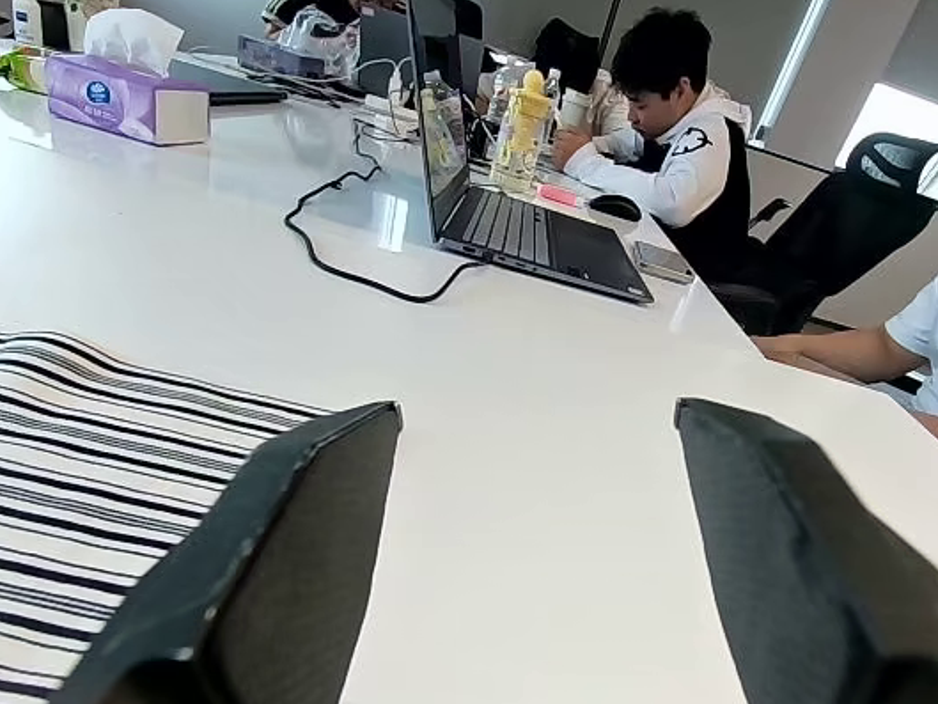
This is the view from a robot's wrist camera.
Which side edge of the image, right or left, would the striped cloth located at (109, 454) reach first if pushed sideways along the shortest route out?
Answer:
left
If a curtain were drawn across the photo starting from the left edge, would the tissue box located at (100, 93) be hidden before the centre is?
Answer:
yes
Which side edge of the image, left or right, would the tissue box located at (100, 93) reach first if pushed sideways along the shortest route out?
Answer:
left
